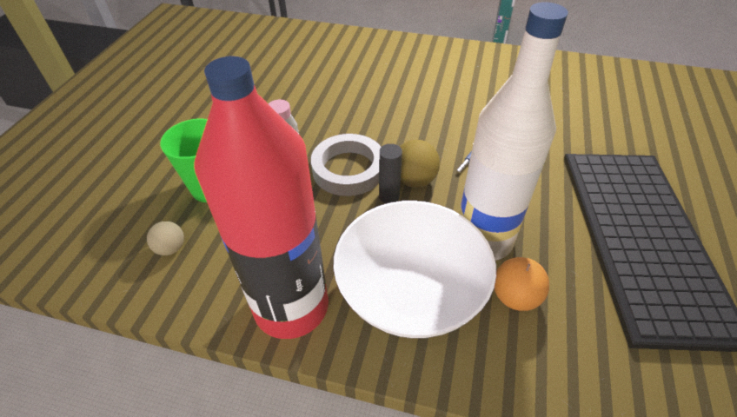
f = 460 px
The distance from the camera to the bottle seen at x=514, y=136 is 17.3 in.
The distance from the camera to the point at x=116, y=260 is 23.2 in.
In this image, the depth of the ball seen at x=418, y=163 is roughly 24.3 in.
The distance of the bottle seen at x=514, y=136 from the bowl seen at x=414, y=268 is about 8.2 in.
